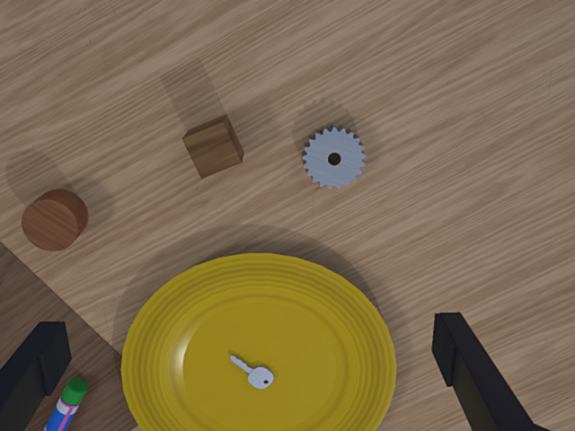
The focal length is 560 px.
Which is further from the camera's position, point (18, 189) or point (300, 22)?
point (18, 189)

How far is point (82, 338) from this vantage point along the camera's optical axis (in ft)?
1.481

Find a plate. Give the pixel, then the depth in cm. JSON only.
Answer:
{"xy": [266, 327], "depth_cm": 44.7}

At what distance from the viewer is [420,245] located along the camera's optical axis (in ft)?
1.414

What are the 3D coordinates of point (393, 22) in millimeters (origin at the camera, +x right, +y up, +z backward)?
(71, 129, -375)

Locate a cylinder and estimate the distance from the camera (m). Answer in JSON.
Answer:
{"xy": [55, 220], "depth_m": 0.392}

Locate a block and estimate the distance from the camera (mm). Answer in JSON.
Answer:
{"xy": [214, 146], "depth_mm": 371}

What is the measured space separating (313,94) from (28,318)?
0.283 meters

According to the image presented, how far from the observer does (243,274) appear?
422 mm

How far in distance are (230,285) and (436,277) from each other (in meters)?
0.161

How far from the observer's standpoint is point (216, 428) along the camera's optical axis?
1.568 feet

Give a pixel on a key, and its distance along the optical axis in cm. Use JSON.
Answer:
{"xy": [255, 373], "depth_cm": 45.7}

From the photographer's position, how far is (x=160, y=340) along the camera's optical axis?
1.448 ft

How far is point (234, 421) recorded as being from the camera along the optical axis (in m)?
0.478

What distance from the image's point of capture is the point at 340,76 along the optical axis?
38.6cm

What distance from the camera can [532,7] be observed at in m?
0.374

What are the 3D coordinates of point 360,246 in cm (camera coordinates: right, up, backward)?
(5.6, -2.4, -43.0)

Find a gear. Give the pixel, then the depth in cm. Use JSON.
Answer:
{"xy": [339, 166], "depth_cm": 39.3}

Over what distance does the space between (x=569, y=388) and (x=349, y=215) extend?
0.825 feet

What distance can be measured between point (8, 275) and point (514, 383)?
1.381 feet

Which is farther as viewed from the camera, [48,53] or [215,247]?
[215,247]
